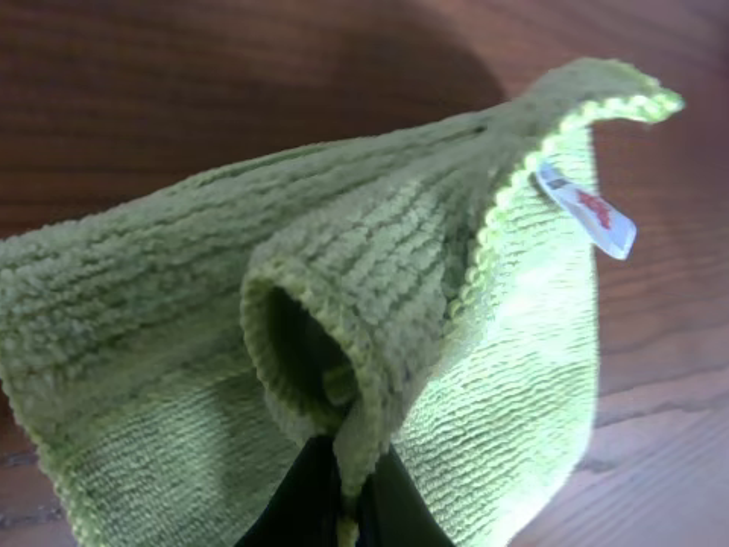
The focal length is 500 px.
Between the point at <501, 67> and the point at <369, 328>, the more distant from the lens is the point at <501, 67>.
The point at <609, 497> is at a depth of 0.22 m.
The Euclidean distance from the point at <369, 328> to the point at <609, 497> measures 0.21 m.
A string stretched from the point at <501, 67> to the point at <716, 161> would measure 0.19 m.
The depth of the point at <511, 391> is 0.13 m.
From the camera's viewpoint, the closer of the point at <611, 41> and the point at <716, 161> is the point at <611, 41>.
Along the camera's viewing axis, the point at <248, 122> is 0.13 m out.
